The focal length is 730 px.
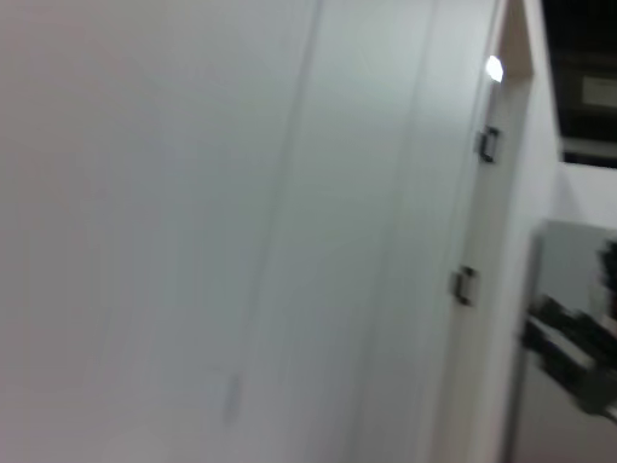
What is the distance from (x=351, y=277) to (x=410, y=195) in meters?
0.240

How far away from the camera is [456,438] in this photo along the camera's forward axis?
2099 millimetres

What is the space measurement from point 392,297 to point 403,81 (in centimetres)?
33.1

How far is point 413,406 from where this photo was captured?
1.366 m

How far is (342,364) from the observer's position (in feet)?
3.187

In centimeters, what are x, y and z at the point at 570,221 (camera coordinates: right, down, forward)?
(107.9, -4.1, 305.8)

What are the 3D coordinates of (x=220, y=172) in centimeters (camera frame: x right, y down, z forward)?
(-7.3, -4.9, 61.0)

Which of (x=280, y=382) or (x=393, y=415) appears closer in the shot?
(x=280, y=382)

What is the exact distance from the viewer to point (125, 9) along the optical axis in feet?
1.548

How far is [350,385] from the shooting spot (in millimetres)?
1011

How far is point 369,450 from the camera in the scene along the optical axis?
1149mm

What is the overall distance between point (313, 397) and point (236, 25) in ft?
1.558

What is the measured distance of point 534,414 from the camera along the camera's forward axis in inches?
111.85

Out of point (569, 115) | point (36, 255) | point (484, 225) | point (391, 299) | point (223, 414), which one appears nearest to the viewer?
point (36, 255)

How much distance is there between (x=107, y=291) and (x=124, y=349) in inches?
2.06

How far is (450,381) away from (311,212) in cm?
145.4

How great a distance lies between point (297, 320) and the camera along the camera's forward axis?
808 millimetres

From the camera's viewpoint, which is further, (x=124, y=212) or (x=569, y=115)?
(x=569, y=115)

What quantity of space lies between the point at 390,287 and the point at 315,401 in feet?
0.898

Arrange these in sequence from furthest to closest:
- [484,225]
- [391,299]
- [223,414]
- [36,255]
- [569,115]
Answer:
[569,115]
[484,225]
[391,299]
[223,414]
[36,255]

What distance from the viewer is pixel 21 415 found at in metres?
0.449

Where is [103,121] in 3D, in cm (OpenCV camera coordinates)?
(-13.1, -7.0, 47.0)

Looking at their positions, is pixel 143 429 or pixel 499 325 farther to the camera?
pixel 499 325
